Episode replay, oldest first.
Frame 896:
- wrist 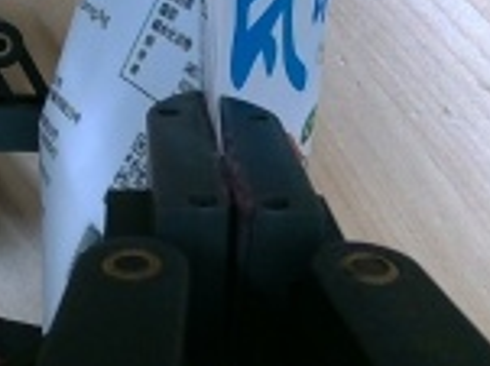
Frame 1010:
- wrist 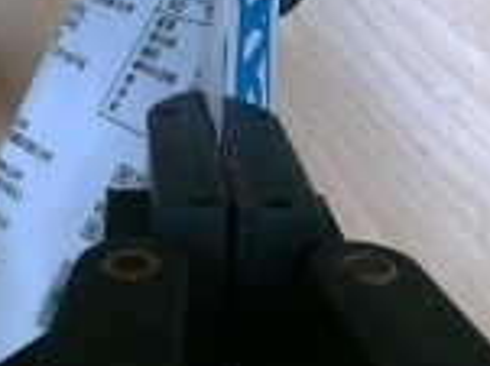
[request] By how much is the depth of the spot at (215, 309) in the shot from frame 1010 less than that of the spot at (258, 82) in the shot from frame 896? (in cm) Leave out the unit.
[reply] 4.7
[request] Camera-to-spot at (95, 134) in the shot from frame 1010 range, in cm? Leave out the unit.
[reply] 12.8
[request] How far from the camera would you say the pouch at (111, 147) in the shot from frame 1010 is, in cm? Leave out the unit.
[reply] 12.5
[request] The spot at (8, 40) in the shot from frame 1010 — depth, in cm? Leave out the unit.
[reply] 24.1
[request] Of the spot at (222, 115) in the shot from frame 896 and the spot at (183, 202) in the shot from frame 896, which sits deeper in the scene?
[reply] spot at (222, 115) in the shot from frame 896
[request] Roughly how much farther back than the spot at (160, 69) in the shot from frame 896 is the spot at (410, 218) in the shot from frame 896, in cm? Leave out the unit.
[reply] 14.1
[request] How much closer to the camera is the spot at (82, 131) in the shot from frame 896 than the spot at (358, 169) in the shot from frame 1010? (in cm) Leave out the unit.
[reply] 14.5
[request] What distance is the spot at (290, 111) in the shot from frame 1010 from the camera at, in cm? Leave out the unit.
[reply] 26.3
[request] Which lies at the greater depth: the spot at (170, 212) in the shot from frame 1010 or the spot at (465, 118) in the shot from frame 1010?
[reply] spot at (465, 118) in the shot from frame 1010
